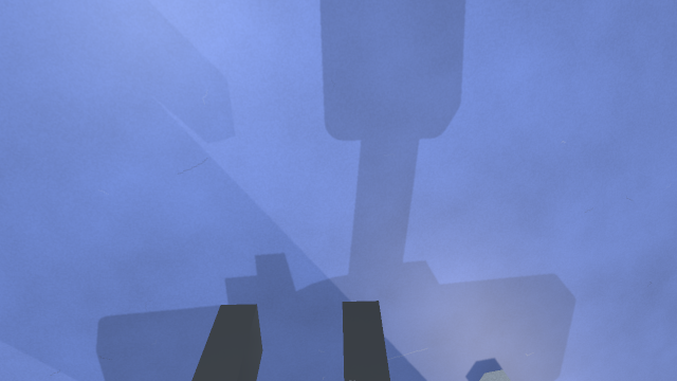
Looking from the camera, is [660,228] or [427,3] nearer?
[427,3]

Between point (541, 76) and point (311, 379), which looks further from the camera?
point (311, 379)

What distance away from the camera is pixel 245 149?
0.145 m

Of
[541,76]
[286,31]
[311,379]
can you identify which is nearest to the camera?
[286,31]

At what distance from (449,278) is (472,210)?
31mm

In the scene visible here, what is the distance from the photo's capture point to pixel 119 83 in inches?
5.15

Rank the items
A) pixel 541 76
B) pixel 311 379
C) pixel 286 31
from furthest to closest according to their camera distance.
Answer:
pixel 311 379 → pixel 541 76 → pixel 286 31

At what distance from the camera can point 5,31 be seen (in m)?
0.121

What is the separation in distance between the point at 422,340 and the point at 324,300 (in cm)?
5.1

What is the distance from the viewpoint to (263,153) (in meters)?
0.147

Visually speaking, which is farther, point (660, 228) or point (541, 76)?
point (660, 228)

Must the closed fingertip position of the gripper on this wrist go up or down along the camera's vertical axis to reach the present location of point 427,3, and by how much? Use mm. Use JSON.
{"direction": "up", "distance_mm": 97}

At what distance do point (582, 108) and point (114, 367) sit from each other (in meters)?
0.203

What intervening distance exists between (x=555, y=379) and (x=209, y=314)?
171 millimetres

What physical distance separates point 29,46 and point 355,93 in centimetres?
9.7

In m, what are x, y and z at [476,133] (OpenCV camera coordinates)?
(0.051, -0.021, 0.159)

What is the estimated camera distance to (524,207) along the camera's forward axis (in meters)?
0.175

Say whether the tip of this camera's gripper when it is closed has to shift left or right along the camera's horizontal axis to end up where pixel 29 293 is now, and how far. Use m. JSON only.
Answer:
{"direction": "left", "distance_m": 0.096}

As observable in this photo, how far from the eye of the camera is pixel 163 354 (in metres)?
0.168

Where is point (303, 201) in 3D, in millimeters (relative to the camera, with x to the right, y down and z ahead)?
(-13, 4, 156)

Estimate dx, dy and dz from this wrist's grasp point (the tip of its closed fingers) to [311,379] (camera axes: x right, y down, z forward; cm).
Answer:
(-0.1, 4.4, 6.4)

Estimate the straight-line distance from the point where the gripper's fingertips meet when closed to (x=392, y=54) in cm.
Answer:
8.9

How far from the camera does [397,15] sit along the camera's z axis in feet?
0.455

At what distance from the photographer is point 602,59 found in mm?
158

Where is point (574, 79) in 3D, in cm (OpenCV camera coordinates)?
(8.6, -4.0, 15.8)

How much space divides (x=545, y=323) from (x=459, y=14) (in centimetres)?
14.3

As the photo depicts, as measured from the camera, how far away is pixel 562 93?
16.0cm
